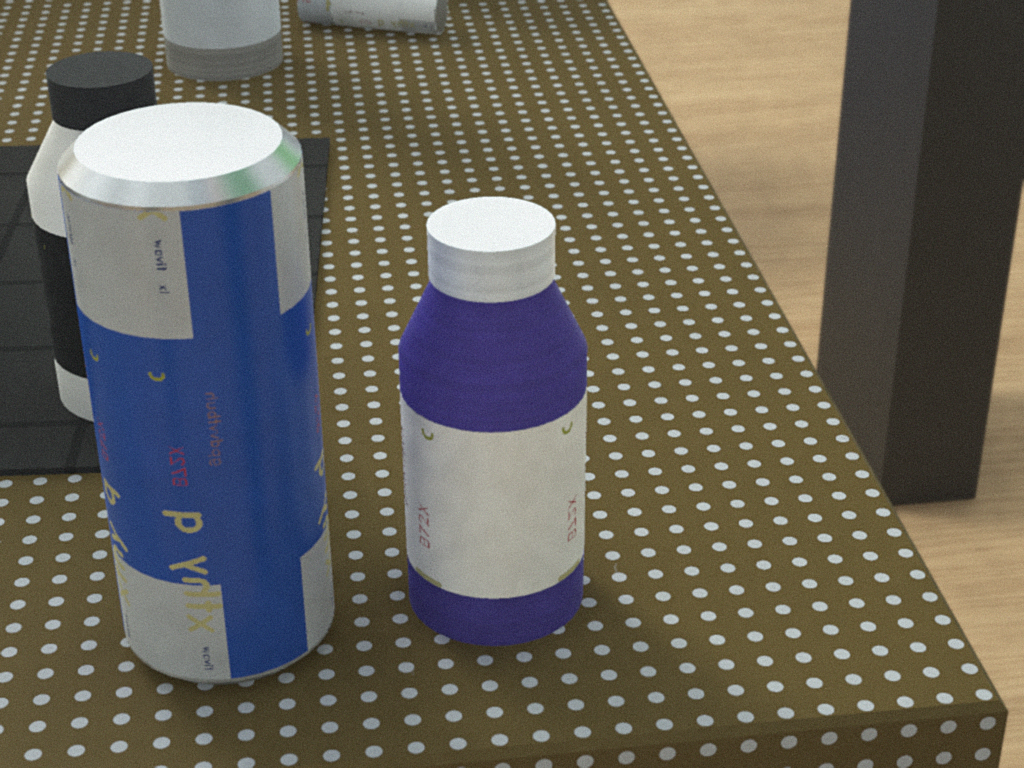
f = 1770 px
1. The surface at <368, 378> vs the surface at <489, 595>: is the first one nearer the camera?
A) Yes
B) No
B
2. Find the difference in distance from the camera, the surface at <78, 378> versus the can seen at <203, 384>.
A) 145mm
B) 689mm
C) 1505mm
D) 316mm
A
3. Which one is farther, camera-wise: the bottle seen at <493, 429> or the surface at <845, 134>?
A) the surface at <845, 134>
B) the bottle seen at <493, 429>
A
